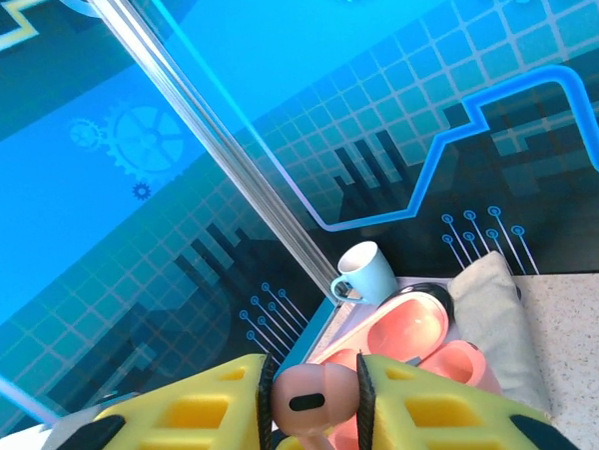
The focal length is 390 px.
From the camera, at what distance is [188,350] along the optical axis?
27.06 inches

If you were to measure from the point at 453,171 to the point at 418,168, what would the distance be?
0.166ft

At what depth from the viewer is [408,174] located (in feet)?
1.937

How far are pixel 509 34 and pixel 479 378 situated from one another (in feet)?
1.342

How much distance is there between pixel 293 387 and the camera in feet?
0.270

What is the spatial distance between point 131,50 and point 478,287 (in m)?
0.697

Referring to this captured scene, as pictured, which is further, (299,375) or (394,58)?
(394,58)

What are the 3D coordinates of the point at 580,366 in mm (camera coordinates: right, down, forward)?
(321, 161, 432)

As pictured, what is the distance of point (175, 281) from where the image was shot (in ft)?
2.269

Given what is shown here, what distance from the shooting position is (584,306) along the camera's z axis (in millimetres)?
487

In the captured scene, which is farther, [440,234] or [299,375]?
[440,234]

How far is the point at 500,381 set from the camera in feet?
1.434

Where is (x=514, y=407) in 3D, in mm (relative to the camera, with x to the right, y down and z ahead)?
(36, 30, 63)

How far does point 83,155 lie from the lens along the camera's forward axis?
629mm

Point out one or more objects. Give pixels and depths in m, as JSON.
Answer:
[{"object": "pink earbud", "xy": [307, 392], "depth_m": 0.082}]

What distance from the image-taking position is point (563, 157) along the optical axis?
446 mm

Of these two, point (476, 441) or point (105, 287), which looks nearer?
point (476, 441)

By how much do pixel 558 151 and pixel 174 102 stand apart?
0.619 m
